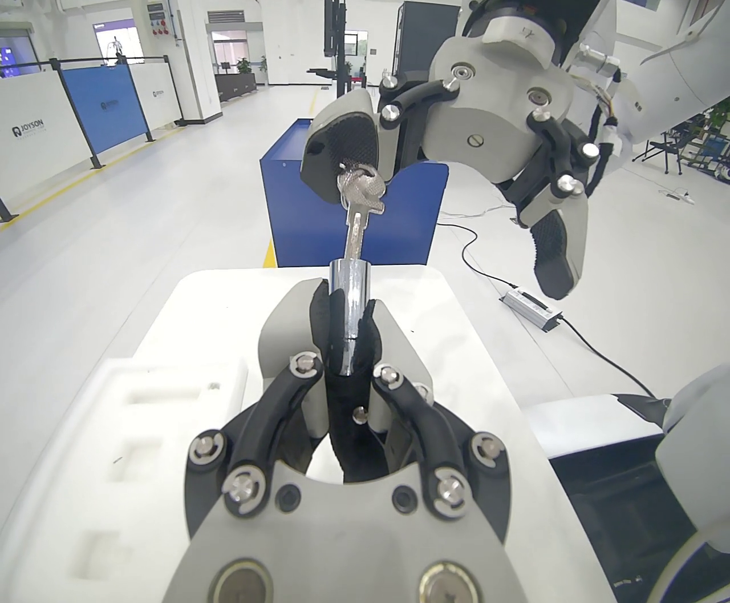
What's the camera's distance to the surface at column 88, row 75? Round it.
About 281 cm from the camera.
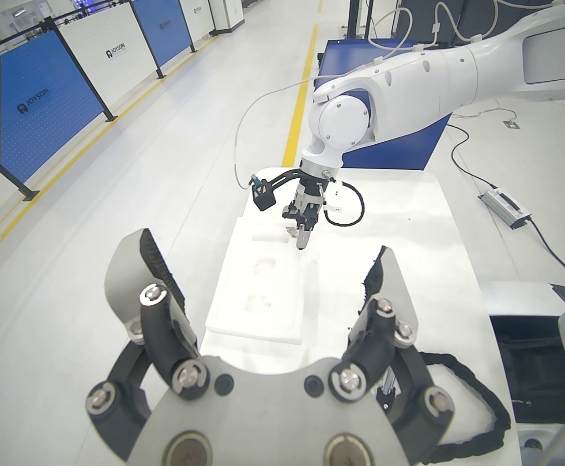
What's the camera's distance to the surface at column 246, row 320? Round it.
About 44 cm from the camera.
